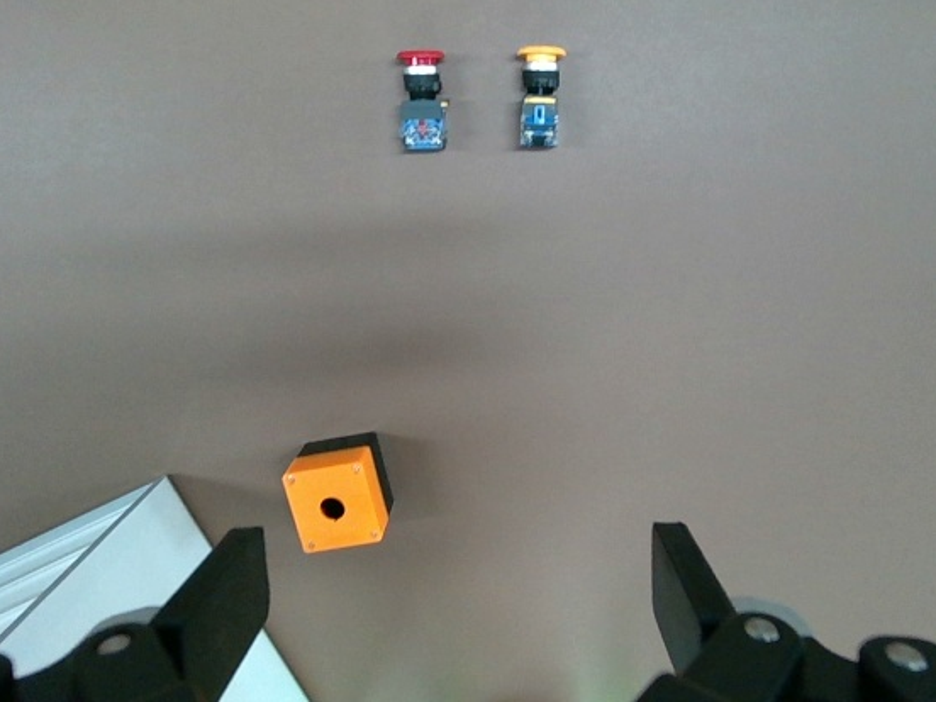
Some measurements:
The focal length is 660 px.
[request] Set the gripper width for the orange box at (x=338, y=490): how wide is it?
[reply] roughly 3.4 inches
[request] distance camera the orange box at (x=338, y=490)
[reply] roughly 22.3 inches
